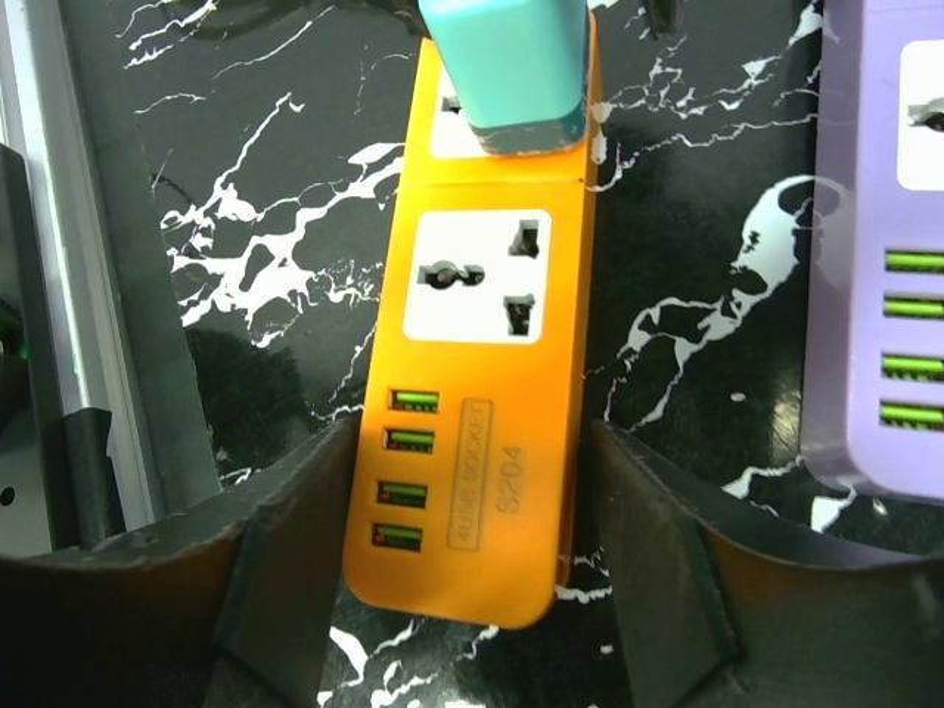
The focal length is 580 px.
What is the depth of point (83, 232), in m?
0.230
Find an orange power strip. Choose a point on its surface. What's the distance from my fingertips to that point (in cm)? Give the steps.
Where the fingertips would meet: pixel (471, 435), depth ≈ 14.9 cm
Orange power strip: pixel (487, 369), depth ≈ 13.4 cm
Ahead = object depth − fingertip depth = 13.4 − 14.9 = -1.5 cm
Right of the fingertips ≈ 0.4 cm
Down from the fingertips ≈ -1.7 cm
Distance = √(ahead² + right² + down²) = √((-1.5)² + 0.4² + (-1.7)²) = 2.3 cm
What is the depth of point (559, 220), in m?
0.139
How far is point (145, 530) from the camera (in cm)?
8.2
